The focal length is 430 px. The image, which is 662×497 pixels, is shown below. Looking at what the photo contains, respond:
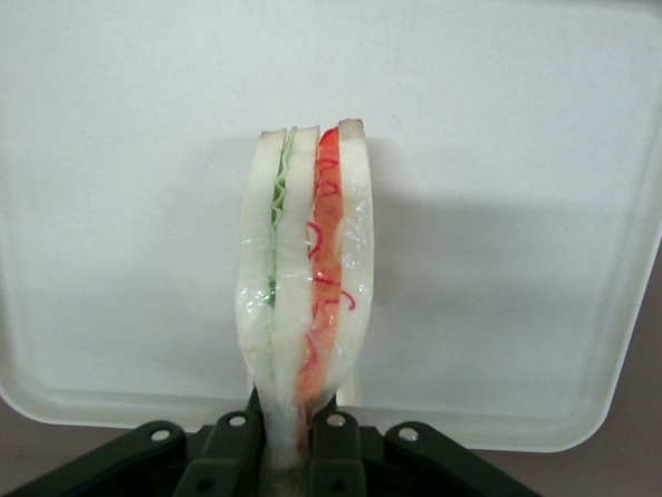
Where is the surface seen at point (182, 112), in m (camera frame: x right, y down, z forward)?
(-0.078, -0.072, 0.227)

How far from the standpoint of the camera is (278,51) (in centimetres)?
21.8

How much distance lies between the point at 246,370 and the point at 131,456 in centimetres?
17.3

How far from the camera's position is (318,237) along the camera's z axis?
137 mm

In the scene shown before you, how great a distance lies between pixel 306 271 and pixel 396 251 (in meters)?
0.12

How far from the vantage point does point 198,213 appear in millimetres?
242

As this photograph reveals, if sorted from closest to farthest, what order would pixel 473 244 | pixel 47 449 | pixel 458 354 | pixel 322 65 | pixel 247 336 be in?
pixel 247 336 → pixel 322 65 → pixel 473 244 → pixel 458 354 → pixel 47 449

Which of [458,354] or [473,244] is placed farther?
[458,354]

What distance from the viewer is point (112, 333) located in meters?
0.27

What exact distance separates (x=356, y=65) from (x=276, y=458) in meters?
0.18

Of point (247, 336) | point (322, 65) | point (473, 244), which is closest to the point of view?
point (247, 336)

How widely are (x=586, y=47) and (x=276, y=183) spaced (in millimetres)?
180

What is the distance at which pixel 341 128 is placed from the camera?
0.16 metres

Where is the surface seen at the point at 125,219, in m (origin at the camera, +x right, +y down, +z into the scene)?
(-0.116, -0.016, 0.244)

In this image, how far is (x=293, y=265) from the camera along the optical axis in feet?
0.44

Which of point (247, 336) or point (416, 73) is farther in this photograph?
point (416, 73)

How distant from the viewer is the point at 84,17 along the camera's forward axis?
8.42 inches

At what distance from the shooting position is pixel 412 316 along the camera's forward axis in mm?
259

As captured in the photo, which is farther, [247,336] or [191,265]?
[191,265]

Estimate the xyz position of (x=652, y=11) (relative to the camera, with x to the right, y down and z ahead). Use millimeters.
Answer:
(157, -116, 211)

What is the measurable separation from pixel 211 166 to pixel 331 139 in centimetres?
9.8

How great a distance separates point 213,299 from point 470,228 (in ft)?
0.51

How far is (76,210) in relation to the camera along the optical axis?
0.24 metres
